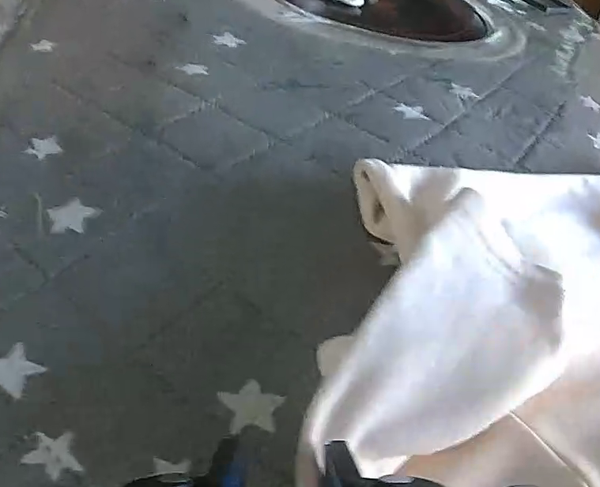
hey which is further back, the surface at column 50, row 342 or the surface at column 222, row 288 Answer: the surface at column 222, row 288
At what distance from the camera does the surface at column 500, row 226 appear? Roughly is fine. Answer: 248 mm
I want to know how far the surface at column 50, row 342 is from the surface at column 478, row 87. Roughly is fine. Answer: 374 mm
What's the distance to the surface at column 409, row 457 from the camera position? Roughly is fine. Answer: 179 mm
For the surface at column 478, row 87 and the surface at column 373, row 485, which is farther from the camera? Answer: the surface at column 478, row 87
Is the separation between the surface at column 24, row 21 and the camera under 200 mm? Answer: no
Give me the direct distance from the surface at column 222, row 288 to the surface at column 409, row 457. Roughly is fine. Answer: 114 mm
